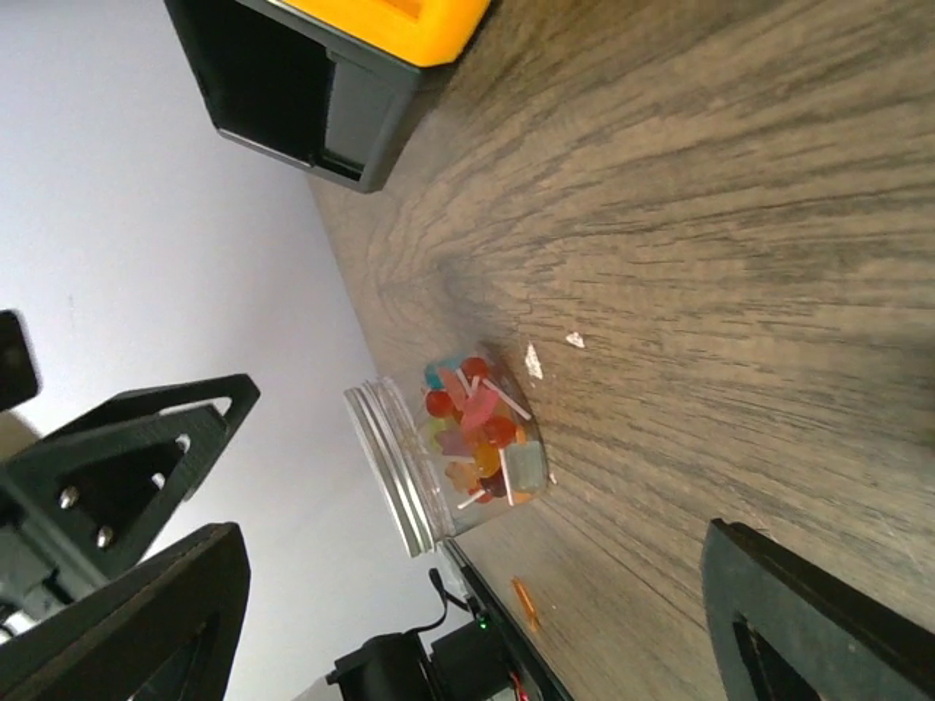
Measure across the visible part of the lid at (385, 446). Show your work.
True size ≈ 7.4 cm
Edge pixels: (360, 388), (430, 550)
Size in the image = √((430 - 360)² + (550 - 388)²) = 176 px
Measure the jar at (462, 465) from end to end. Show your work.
True size ≈ 7.4 cm
Edge pixels: (419, 367), (487, 520)
Size in the image = √((487 - 419)² + (520 - 367)²) = 167 px
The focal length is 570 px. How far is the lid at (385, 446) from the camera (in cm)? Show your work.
Depth = focal length · true size / size in the image = 570 · 7.4 / 176 = 24.0 cm
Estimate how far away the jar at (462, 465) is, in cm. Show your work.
Depth = focal length · true size / size in the image = 570 · 7.4 / 167 = 25.3 cm
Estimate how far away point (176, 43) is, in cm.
65.0
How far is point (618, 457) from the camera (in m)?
0.185
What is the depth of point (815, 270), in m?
0.092
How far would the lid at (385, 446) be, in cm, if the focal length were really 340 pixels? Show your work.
Depth = focal length · true size / size in the image = 340 · 7.4 / 176 = 14.3 cm
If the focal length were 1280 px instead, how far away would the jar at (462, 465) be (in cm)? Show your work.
Depth = focal length · true size / size in the image = 1280 · 7.4 / 167 = 56.7 cm
